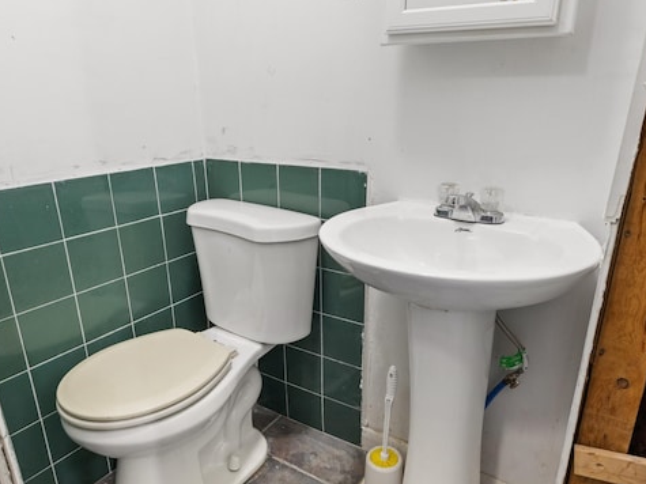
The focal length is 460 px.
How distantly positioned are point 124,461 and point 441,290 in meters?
0.91

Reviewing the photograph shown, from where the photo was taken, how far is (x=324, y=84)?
124cm

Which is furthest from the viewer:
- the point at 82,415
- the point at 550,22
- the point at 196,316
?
the point at 196,316

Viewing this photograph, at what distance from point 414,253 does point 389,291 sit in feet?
0.90

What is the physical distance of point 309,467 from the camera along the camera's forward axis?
4.65 feet

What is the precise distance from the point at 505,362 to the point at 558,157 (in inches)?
19.1

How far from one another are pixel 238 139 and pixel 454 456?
1073 mm

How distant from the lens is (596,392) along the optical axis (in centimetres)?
85

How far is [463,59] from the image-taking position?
1034mm

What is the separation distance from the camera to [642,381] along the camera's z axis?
32.1 inches

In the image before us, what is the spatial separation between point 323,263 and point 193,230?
0.41 meters

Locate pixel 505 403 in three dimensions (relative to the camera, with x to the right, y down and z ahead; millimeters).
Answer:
(480, 424, 1177)

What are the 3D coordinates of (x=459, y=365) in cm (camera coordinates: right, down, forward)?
(29, 27, 97)

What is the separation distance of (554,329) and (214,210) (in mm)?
980

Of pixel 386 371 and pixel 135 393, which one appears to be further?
pixel 386 371

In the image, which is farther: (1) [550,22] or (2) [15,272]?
(2) [15,272]

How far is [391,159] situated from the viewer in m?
1.19

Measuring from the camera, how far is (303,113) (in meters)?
1.29

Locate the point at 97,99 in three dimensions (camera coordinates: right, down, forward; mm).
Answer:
(-589, -370, 1210)

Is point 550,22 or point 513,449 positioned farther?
point 513,449

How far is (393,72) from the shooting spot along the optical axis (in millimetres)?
1128

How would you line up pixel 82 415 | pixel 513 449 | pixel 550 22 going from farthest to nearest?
pixel 513 449
pixel 82 415
pixel 550 22

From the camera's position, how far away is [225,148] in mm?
1474
